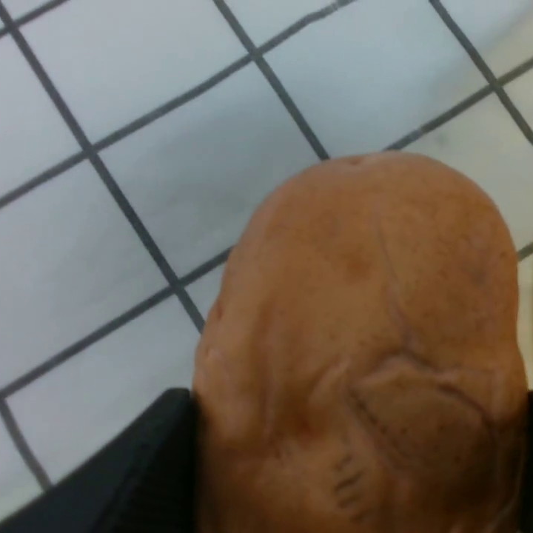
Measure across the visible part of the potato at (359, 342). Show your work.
True span ≈ 5.1 cm
Edge pixels: (200, 342), (517, 342)
Apparent span = 517 − 200 = 317 px
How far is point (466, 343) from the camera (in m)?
0.100
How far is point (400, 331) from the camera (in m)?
0.097
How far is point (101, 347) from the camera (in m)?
0.164
